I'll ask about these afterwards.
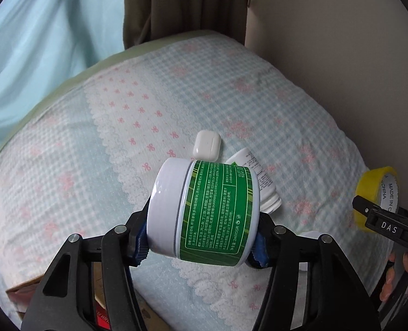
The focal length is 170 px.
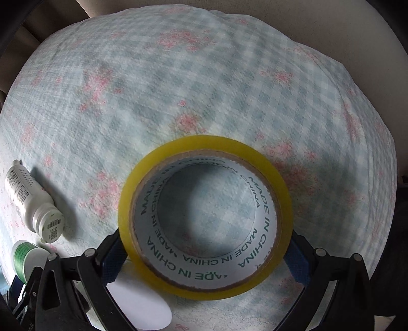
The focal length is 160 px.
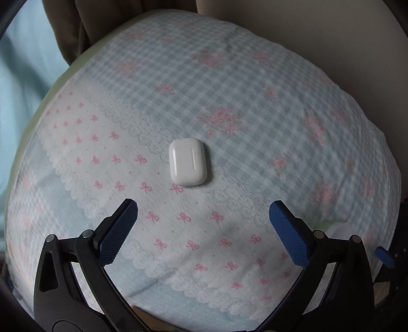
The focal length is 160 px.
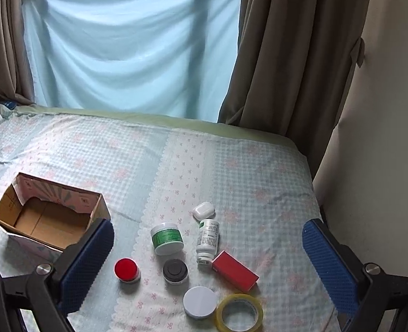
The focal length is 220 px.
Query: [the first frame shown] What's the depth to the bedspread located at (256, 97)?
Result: 34.3 centimeters
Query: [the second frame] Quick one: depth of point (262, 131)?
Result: 10.7 centimeters
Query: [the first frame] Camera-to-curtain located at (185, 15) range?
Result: 42.7 centimeters
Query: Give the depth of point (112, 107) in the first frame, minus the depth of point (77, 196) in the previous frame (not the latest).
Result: 13.4 centimeters
